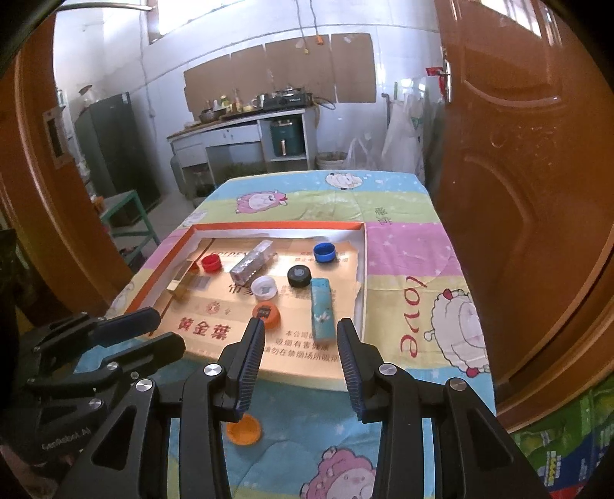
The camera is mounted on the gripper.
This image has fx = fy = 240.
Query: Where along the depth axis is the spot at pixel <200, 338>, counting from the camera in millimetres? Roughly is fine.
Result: around 251 millimetres
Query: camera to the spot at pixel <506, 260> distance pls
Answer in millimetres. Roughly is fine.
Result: around 433 millimetres
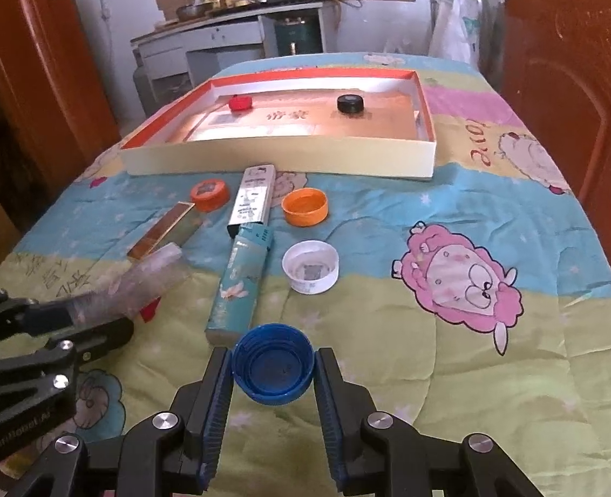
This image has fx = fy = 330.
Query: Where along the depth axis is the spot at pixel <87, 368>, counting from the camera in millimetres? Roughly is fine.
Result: around 154 millimetres
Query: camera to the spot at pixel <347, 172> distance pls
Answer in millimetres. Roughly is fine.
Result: around 261 millimetres
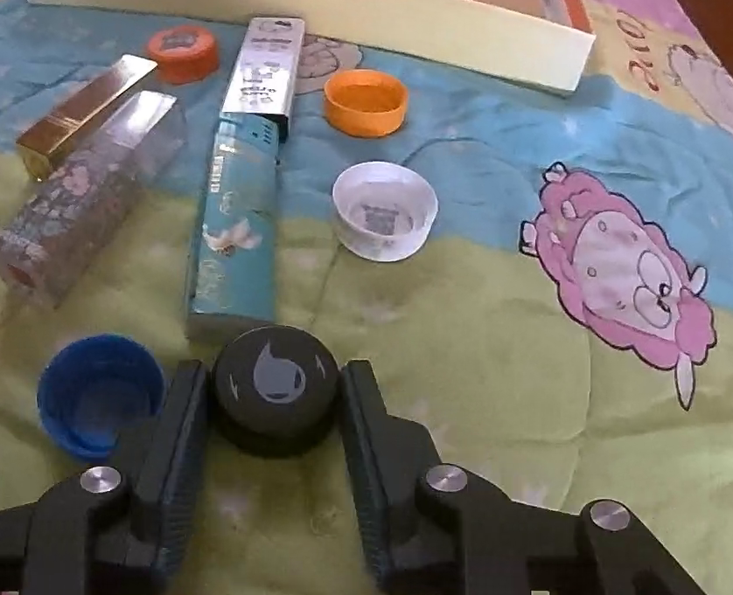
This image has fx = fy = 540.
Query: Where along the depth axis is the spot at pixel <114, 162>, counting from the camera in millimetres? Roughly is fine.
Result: around 142 millimetres
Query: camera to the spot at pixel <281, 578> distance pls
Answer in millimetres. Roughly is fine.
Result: around 104 millimetres
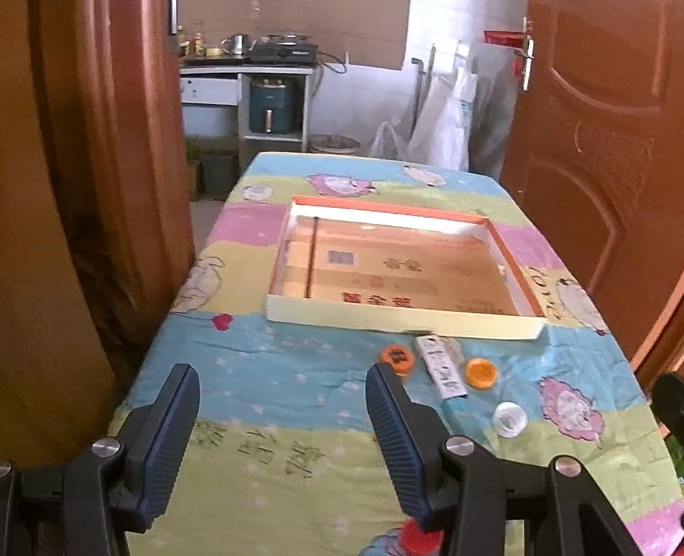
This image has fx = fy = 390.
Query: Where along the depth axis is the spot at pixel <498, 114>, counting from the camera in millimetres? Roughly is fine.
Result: around 1620 millimetres
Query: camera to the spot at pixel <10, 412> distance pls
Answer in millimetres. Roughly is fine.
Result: around 154 millimetres
